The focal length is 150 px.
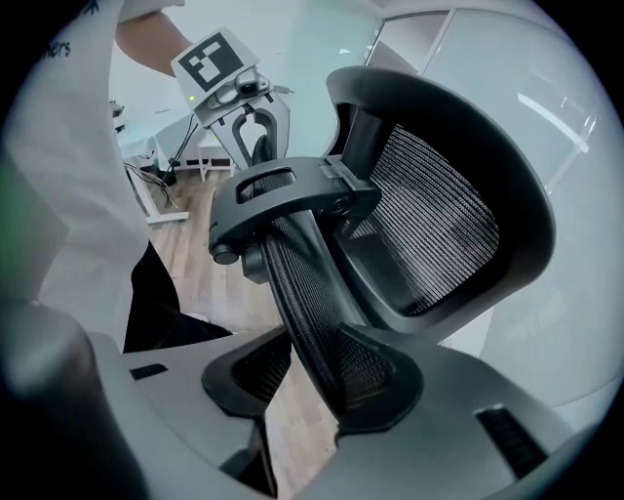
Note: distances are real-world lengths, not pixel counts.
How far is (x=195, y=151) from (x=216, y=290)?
1566mm

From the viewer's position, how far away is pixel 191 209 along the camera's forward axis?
40.50 inches

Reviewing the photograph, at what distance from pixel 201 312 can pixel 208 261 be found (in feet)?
1.094

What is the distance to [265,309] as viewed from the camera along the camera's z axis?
32.00 inches

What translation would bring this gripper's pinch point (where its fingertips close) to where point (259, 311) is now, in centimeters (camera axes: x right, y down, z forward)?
(-30.3, 31.3, 69.0)

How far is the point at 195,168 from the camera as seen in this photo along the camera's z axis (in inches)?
52.23

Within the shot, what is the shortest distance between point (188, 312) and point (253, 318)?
1.274ft

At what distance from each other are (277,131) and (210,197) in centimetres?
136.5

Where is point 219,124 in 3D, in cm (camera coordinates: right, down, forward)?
(-12.7, -16.9, 14.5)

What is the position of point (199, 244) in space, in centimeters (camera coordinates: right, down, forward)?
(-80.7, -2.7, 89.7)

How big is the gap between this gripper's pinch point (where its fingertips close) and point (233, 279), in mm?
904

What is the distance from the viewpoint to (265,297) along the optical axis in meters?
0.851

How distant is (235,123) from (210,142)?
1.507 m

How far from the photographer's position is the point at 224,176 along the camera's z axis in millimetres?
1380

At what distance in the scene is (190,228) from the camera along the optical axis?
3.076ft

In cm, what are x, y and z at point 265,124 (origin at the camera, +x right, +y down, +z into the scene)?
(-7.4, -19.3, 18.4)

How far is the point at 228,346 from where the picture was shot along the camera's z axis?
0.061 metres

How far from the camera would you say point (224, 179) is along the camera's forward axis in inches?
53.33

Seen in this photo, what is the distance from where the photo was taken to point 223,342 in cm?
6.3

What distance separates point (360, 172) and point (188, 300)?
1.024 m
